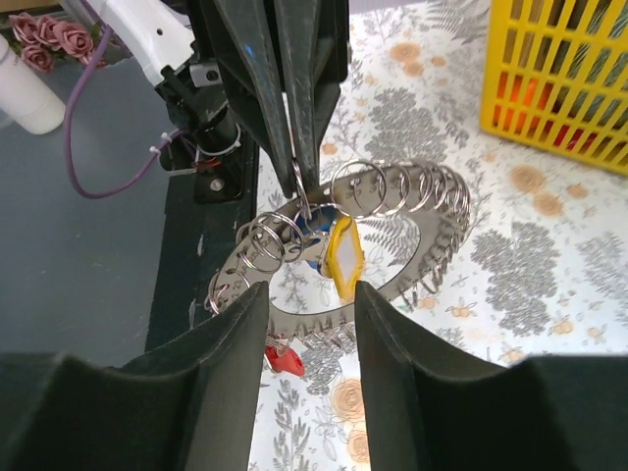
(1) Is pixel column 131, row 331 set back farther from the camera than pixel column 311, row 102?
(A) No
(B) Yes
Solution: (B) Yes
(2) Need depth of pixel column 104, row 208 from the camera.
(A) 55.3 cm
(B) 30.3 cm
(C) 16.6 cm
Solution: (A) 55.3 cm
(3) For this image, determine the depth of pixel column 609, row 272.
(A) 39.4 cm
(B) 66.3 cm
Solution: (A) 39.4 cm
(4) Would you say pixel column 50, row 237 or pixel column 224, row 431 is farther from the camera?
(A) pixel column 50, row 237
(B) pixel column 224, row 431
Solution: (A) pixel column 50, row 237
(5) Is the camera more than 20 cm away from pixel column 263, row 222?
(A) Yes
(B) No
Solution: (B) No
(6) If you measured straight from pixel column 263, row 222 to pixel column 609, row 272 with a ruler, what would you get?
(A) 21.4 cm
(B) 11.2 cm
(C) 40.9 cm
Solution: (C) 40.9 cm
